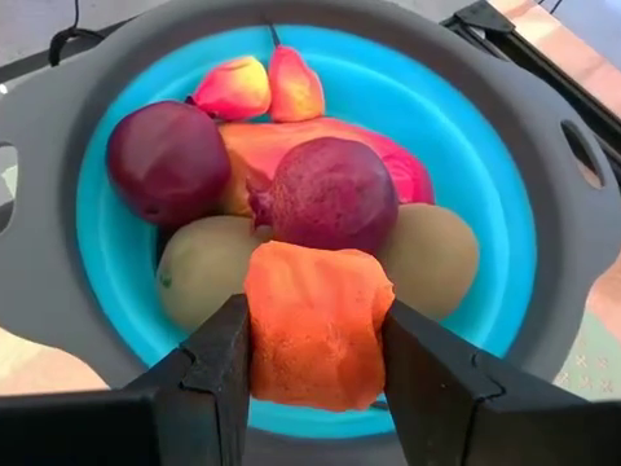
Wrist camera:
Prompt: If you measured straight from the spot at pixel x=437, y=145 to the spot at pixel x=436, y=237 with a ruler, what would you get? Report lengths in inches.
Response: 2.8 in

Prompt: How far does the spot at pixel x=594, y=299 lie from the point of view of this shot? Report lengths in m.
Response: 0.442 m

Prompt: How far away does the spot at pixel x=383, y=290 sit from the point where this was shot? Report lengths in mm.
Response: 96 mm

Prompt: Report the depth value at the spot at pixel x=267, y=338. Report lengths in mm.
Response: 89 mm

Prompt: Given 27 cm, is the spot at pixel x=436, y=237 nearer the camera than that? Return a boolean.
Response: true

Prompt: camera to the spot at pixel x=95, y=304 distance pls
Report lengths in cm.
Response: 12.2 cm

